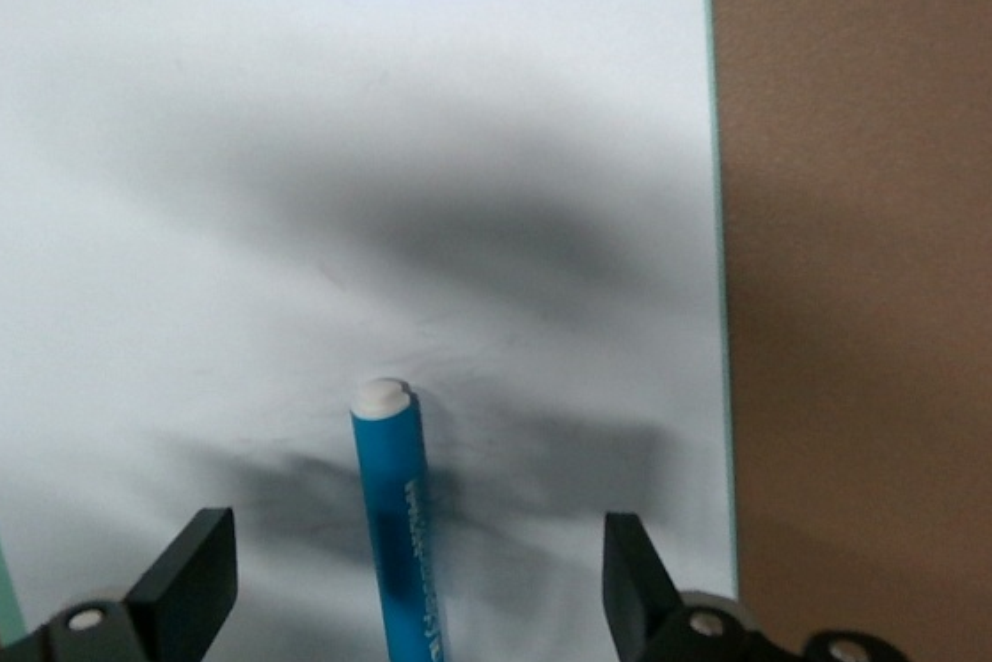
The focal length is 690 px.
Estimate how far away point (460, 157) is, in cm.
16.7
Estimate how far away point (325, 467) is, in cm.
18.9
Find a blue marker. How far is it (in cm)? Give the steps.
Location: (385, 410)
Endpoints: (374, 549), (428, 541)
Apparent size = sqrt((428 - 374)^2 + (549 - 541)^2) = 55 px
Real size ≈ 1.4 cm
Depth = focal length * real size / apparent size = 690 * 1.4 / 55 = 17.6 cm
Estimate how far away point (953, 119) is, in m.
0.159
